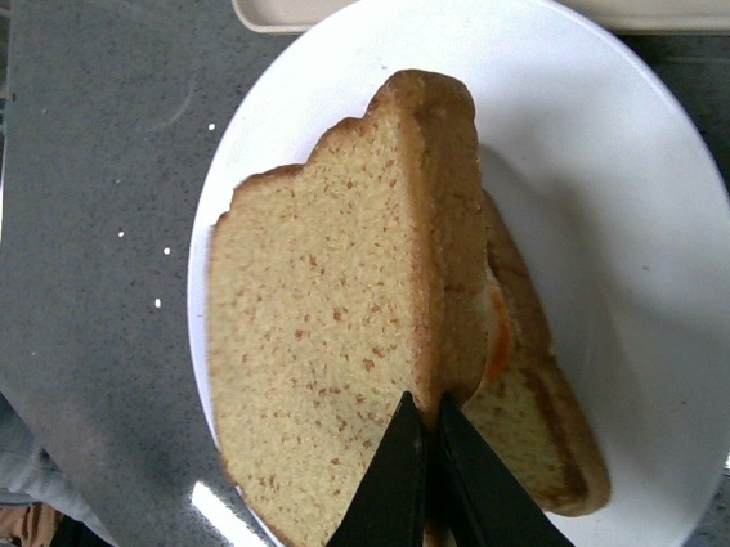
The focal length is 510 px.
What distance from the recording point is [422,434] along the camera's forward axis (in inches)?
3.34

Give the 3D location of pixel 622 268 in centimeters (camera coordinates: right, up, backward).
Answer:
(7.1, 0.1, -14.0)

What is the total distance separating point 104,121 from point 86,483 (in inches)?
11.77

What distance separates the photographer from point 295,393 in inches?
5.35

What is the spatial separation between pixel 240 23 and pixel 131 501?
0.34 m

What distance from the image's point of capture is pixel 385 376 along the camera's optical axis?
0.10 metres

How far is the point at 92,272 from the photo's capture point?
0.40 metres

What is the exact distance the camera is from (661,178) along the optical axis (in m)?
0.13

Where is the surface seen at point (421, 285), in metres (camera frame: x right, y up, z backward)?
(0.010, -0.002, -0.093)

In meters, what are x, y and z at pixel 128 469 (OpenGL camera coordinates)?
(-0.177, -0.146, -0.377)

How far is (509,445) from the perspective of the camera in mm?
133

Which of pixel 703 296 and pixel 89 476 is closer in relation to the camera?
pixel 703 296

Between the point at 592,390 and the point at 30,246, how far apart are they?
527mm

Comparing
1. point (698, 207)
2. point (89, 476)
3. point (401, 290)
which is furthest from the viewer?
point (89, 476)

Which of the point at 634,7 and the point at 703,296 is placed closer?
the point at 703,296

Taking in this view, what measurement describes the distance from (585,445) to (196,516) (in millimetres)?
269

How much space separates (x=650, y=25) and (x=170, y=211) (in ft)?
0.91

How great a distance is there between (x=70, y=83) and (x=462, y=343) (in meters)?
0.46

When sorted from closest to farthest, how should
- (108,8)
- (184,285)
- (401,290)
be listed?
(401,290) → (184,285) → (108,8)

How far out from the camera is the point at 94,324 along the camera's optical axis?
1.323ft

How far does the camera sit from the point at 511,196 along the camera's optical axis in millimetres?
167

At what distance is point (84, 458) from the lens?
43.1 cm

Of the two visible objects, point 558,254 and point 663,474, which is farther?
point 558,254
